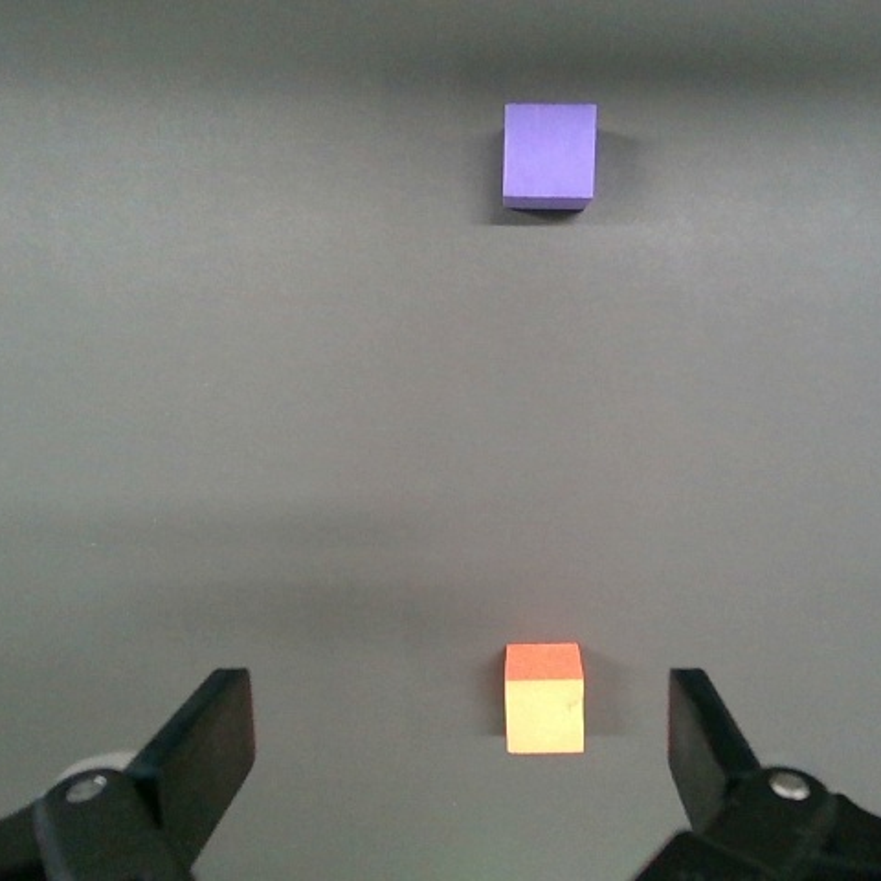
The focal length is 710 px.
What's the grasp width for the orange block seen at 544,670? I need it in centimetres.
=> 6.0
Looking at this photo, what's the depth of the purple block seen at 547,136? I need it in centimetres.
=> 47.8
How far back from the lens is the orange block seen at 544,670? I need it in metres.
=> 0.563
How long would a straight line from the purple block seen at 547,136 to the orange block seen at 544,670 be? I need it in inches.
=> 15.6
